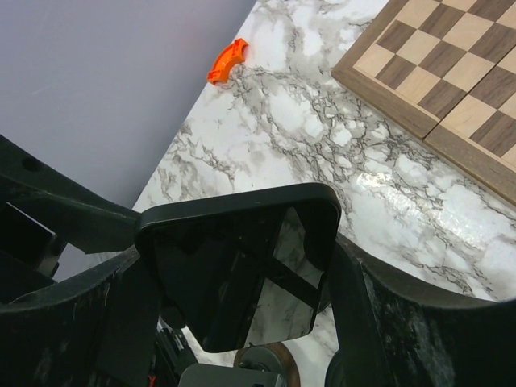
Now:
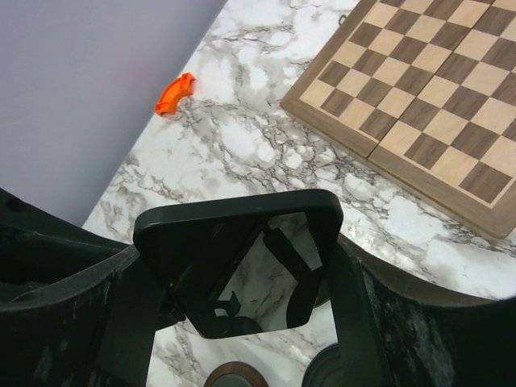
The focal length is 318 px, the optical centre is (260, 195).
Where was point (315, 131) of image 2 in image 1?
[368, 105]
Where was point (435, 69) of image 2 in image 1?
out of view
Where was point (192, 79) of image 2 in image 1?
[244, 45]
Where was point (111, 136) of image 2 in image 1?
[168, 105]
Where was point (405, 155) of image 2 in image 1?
[470, 138]
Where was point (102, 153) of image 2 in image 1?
[160, 121]
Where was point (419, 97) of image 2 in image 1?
[500, 64]
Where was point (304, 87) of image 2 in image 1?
[359, 53]
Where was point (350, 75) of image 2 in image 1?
[415, 38]
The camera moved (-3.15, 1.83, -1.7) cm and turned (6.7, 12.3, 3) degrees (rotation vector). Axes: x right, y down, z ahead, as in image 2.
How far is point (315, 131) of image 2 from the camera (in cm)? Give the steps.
In image 1: (368, 105)
Lens distortion: small
Without the rotation = (368, 105) rotated by (-6.7, -12.3, -3) degrees = (291, 144)
Shift in x = 291 - 315 = -24 px
Pixels from centre = 291 - 260 = 31 px
Depth = (focal length · move right - pixels from centre · move ahead) / shift = (318 · (-3.15) - 31 · (-1.7)) / (-24) = (-1001.7 - (-52.7)) / (-24) = -949 / (-24) = 39.5 cm
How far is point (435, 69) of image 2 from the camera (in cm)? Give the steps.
In image 1: out of view, so can't triangulate
Depth ≈ 33.9 cm
